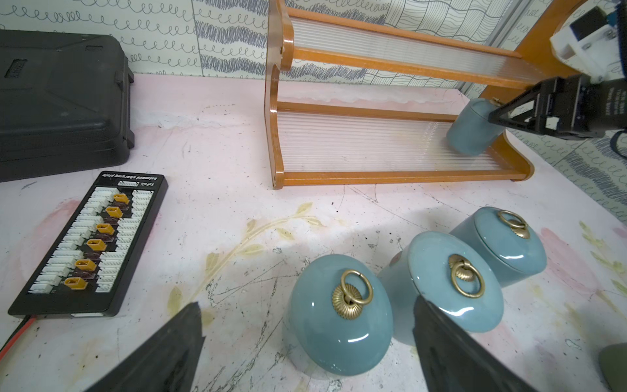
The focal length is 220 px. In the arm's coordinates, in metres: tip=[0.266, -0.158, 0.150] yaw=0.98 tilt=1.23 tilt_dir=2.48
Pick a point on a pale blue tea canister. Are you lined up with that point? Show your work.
Pale blue tea canister: at (338, 311)
Spot straight below the gripper: (280, 364)
Gap right in the picture ≈ 0.029 m
Gap up in the picture ≈ 0.017 m
Picture right, in the arm's axes = (cos(yaw), sin(yaw)) = (cos(0.98), sin(0.98)) = (0.557, 0.830)
Picture up, in the arm's axes = (-sin(yaw), cos(yaw)) = (-0.830, 0.557)
Move = gap right · picture right + gap up · picture up = 0.029 · (0.557, 0.830) + 0.017 · (-0.830, 0.557) = (0.002, 0.034) m
Goal = tip + move = (0.266, -0.158) + (0.002, 0.034) = (0.268, -0.124) m
Length of the move = √(0.002² + 0.034²) = 0.034 m
Lined up (within 0.02 m)? 0.034 ≥ 0.02, so no
